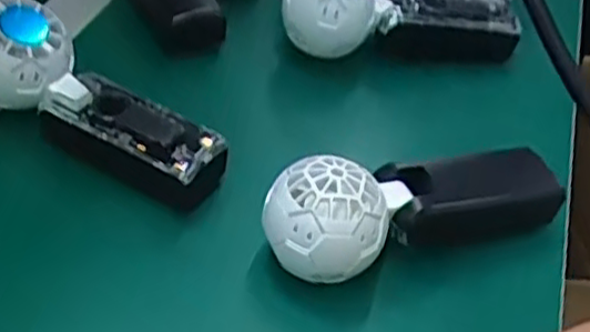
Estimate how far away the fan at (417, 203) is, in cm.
40.7
